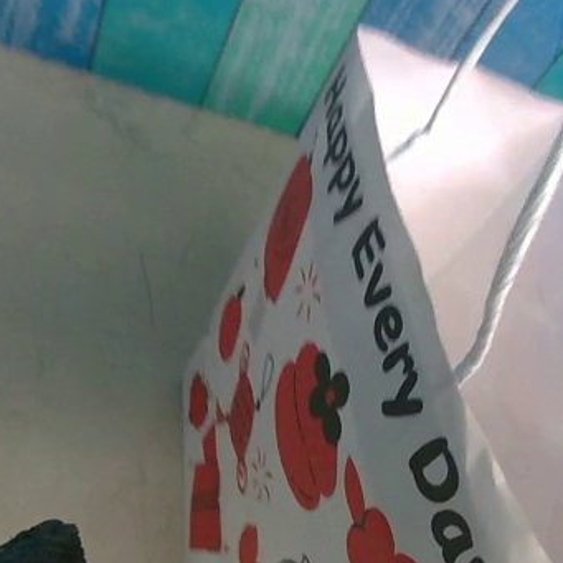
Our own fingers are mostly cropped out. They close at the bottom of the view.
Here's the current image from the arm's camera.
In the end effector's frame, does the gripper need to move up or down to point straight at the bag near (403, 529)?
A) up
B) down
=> B
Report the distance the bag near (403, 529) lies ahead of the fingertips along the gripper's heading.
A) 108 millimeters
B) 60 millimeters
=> B
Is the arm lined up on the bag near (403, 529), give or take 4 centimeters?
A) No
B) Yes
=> A
